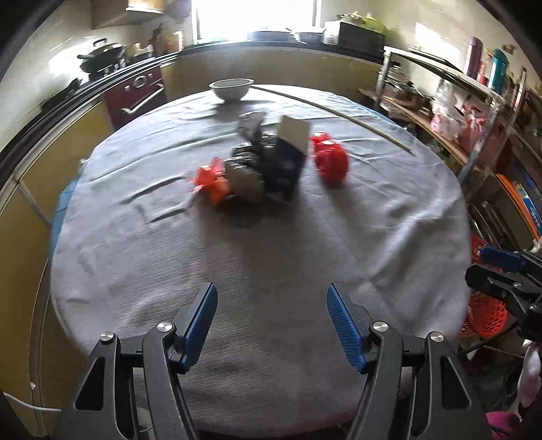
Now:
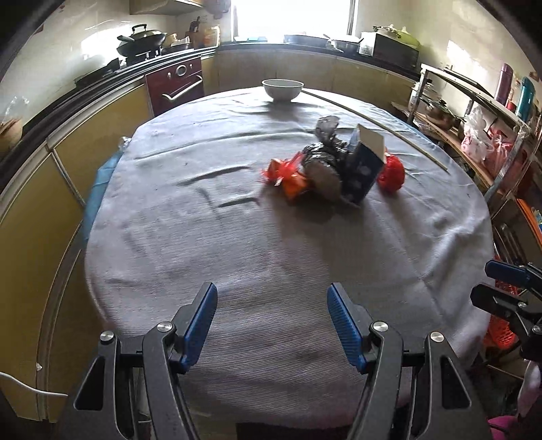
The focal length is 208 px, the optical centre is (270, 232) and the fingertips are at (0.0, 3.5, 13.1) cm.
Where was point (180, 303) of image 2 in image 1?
[119, 317]
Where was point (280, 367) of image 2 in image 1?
[200, 377]
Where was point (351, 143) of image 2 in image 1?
[275, 138]
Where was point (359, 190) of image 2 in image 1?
[288, 186]
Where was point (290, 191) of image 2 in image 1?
[215, 197]
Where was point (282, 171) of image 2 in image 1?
[204, 178]
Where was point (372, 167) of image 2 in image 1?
[296, 160]
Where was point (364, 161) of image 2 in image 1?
[285, 155]
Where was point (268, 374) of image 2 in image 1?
[189, 383]
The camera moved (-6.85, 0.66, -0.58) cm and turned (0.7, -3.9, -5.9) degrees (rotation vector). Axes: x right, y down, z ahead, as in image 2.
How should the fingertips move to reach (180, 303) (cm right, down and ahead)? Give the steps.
Match in image 1: (119, 317)
Lens distortion: too large to triangulate
Depth: about 17.3 cm
Right of the camera: about -8.4 cm
Down from the camera: about 6.6 cm
Offset = (right, down, depth) - fingertips = (-8.4, 6.6, 17.3) - (0.0, 3.5, 13.1) = (-8.4, 3.1, 4.2) cm
Would closing now pinch that exact spot? no
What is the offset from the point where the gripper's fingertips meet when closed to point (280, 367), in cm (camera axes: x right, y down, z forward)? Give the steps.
Match in image 1: (200, 377)
Lens distortion: too large to triangulate
Depth: about 14.4 cm
Right of the camera: about 0.9 cm
Down from the camera: about 11.0 cm
Offset = (right, down, depth) - fingertips = (0.9, 11.0, 14.4) - (0.0, 3.5, 13.1) = (0.9, 7.5, 1.3) cm
Would closing now pinch that exact spot? no
